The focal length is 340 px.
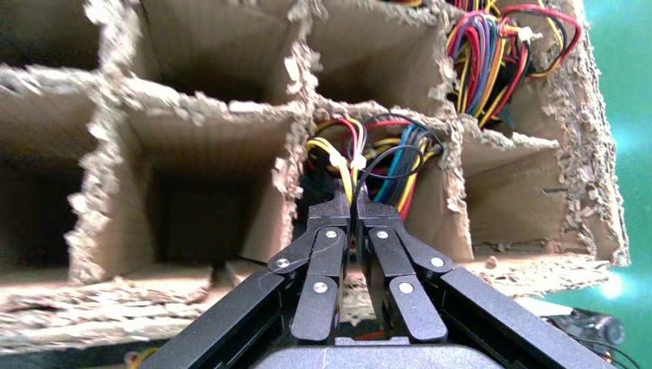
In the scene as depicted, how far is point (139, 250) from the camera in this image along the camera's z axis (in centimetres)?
20.2

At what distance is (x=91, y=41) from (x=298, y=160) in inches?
7.07

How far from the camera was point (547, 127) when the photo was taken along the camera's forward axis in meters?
0.245

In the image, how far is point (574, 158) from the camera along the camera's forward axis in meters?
0.229

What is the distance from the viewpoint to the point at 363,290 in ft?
0.500

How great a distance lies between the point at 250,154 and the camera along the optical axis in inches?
8.63

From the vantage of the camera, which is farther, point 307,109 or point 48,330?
point 307,109

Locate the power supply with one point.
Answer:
(360, 164)

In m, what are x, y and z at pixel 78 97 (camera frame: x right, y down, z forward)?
(-0.110, -0.040, 0.146)

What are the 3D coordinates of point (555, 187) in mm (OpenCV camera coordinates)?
(162, 0, 239)

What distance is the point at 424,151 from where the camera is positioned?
0.204 metres

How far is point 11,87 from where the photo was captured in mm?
140

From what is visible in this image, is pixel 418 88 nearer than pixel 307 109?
No

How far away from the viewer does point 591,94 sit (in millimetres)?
227

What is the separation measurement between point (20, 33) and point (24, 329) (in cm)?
21.1

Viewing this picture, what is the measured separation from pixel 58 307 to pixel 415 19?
23.5 centimetres

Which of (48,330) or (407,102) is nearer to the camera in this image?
(48,330)

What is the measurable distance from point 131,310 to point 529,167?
0.890ft
